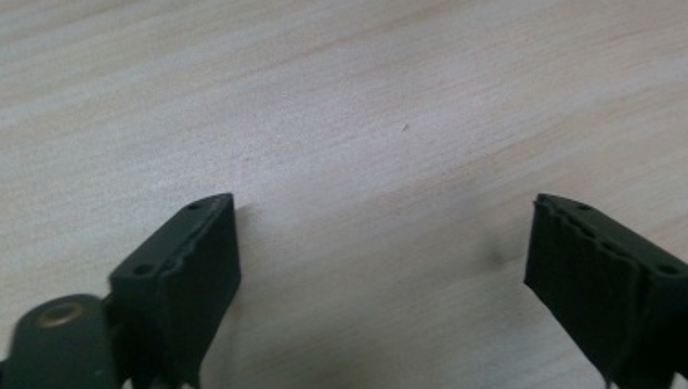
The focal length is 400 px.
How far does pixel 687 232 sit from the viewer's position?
0.385ft

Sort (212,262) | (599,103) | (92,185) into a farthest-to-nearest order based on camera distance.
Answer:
1. (599,103)
2. (92,185)
3. (212,262)

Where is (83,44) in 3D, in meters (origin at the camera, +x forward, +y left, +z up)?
(0.106, 0.070, 0.040)

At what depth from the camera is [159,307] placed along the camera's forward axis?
6.1cm

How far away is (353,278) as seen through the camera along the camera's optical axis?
0.349 ft

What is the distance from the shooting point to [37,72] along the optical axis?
0.10 m

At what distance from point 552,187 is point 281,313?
0.09 meters

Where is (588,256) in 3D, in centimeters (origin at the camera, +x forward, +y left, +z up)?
(7.3, -4.5, -1.1)

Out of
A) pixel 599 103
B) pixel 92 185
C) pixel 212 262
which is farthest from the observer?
pixel 599 103

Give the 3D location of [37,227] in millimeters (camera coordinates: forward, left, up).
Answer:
(98, 76, -8)

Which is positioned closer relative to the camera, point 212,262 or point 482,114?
point 212,262

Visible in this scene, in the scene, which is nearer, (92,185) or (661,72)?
(92,185)

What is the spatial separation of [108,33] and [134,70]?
1.3 centimetres

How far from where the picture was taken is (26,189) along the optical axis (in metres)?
0.10

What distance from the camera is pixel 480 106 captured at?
0.12m

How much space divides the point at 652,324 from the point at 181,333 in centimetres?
7.5

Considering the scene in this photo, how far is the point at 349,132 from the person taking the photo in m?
0.11

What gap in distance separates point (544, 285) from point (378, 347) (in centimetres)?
4.4

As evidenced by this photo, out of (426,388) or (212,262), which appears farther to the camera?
(426,388)

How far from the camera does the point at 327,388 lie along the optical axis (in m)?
0.10

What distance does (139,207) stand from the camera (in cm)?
10.2

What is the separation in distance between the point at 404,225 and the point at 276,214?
3.5 cm

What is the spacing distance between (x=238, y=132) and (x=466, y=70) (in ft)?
0.23
